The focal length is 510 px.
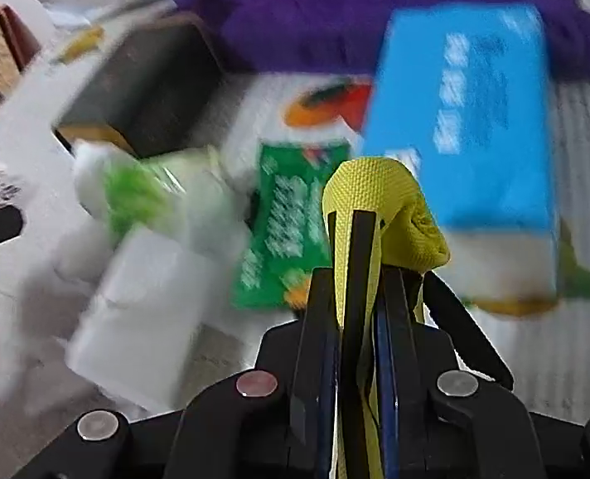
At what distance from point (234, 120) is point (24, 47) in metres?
0.796

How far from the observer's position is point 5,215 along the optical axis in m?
0.266

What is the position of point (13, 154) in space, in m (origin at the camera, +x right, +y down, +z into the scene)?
(-0.293, -0.075, 0.466)

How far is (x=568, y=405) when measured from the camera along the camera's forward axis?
0.180 m

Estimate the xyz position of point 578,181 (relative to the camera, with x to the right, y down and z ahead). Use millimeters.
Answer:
(146, -26, 234)

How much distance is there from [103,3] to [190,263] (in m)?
0.450

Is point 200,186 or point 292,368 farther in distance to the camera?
point 200,186

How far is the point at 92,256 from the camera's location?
0.328 meters

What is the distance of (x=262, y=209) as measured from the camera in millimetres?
282

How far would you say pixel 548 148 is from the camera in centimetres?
18.9

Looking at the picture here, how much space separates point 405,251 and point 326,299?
0.027 m

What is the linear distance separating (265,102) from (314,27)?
6.6 centimetres

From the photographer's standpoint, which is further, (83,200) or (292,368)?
(83,200)

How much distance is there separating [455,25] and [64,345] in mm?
300

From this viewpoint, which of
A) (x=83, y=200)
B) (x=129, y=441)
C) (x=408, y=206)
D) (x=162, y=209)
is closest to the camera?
(x=129, y=441)

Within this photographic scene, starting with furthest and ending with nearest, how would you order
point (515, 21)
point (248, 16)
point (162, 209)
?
point (248, 16), point (162, 209), point (515, 21)

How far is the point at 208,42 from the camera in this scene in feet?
1.207

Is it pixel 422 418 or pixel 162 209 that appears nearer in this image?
pixel 422 418

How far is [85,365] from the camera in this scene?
211mm

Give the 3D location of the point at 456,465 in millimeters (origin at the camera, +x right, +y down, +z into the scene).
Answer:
(21, 33, 65)

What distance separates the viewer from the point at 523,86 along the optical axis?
0.207 meters

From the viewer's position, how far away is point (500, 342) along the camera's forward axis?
0.208 metres

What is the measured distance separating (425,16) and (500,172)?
0.406ft
